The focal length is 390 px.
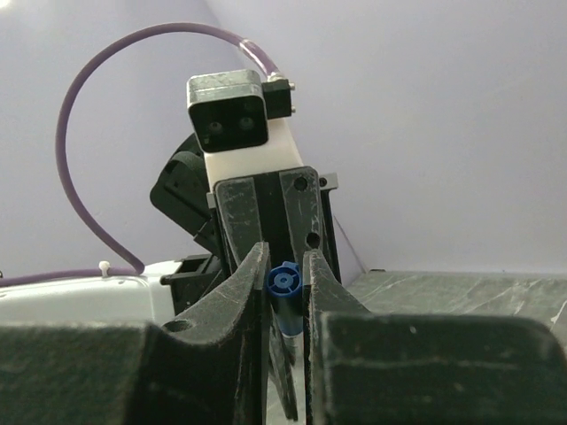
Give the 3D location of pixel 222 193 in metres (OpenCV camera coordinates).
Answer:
(-0.033, -0.010, 0.212)

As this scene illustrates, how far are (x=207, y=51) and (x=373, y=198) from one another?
506 millimetres

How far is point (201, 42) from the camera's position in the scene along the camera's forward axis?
885mm

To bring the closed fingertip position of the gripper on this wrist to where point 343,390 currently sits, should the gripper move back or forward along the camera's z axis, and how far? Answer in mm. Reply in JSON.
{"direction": "back", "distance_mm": 117}

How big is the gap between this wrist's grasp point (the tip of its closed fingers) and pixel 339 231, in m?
0.836

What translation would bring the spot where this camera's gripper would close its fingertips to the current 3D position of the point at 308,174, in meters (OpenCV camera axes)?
(0.011, -0.040, 0.072)

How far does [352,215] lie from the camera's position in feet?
2.978

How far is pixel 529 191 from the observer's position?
0.569m

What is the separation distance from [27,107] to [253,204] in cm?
69.2

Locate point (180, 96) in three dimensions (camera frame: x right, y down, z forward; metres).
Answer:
(-0.223, -0.251, 0.847)

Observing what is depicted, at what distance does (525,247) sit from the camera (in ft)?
2.044

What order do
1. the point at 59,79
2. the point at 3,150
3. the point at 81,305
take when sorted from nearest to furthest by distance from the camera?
the point at 81,305
the point at 3,150
the point at 59,79

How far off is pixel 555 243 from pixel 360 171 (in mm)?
379

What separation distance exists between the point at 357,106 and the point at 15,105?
24.23 inches

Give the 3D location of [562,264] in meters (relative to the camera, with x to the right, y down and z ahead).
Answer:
(0.440, 0.082, 0.577)

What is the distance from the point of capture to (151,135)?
31.80 inches

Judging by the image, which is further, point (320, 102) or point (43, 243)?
point (320, 102)

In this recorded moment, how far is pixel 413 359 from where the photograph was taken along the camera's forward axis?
3.3cm

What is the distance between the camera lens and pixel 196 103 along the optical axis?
206mm

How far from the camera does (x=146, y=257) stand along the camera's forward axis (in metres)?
0.774

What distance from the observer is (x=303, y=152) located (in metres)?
0.913

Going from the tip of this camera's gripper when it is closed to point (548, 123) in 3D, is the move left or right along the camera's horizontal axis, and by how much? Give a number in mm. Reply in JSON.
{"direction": "right", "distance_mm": 358}

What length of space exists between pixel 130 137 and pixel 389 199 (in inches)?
21.35

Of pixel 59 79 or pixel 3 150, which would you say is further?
pixel 59 79

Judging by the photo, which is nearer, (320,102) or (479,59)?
(479,59)

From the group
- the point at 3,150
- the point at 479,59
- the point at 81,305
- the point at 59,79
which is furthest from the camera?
the point at 59,79

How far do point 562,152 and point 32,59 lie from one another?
895mm
